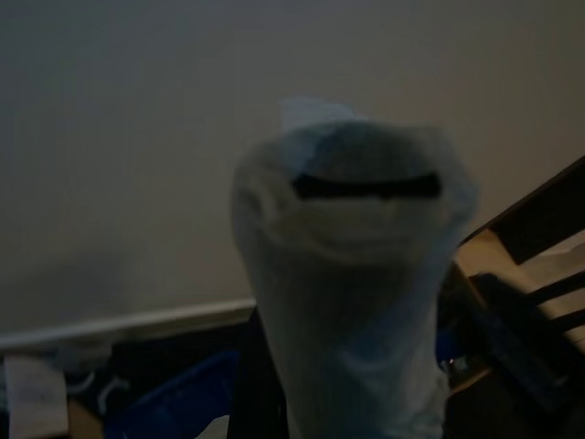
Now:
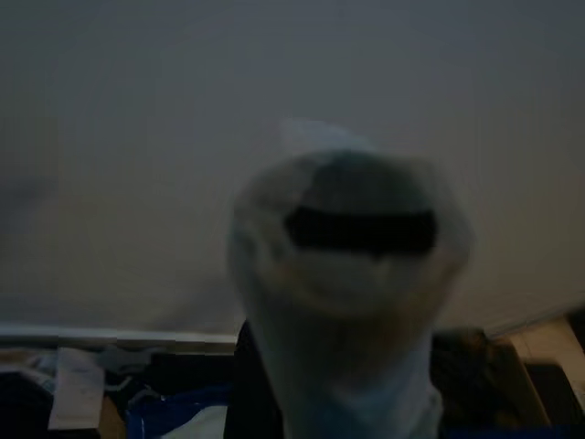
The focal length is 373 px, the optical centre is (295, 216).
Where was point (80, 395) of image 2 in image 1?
[40, 403]
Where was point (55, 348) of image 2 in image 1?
[2, 361]
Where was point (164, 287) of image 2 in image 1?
[111, 265]
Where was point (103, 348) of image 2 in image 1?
[57, 349]
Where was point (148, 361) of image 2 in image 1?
[110, 352]
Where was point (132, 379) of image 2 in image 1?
[95, 374]
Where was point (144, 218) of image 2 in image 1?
[71, 184]
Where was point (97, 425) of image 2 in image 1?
[67, 429]
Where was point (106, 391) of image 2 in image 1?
[70, 394]
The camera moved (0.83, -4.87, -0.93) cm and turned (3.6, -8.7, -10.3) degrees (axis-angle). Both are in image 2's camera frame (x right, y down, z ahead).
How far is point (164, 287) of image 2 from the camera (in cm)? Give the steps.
Match in image 1: (111, 265)
Lens distortion: small
Corrected for the turn = (111, 265) rotated by (-3.6, 8.7, 10.3) degrees = (168, 258)
Parallax in y = 258 - 287 = -29 px
Pixels from centre = 258 - 216 = 42 px
Depth = (focal length * move down - pixels from centre * move ahead) / parallax = (373 * (-4.87) - 42 * (-0.93)) / (-29) = (-1816.51 - (-39.06)) / (-29) = -1777.45 / (-29) = 61.3 cm
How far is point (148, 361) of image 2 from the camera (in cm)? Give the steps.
Match in image 1: (110, 352)
Lens distortion: small
Corrected for the turn = (110, 352) rotated by (-3.6, 8.7, 10.3) degrees = (151, 340)
Parallax in y = 340 - 361 = -21 px
Pixels from centre = 340 - 216 = 124 px
Depth = (focal length * move down - pixels from centre * move ahead) / parallax = (373 * (-4.87) - 124 * (-0.93)) / (-21) = (-1816.51 - (-115.32)) / (-21) = -1701.19 / (-21) = 81.0 cm
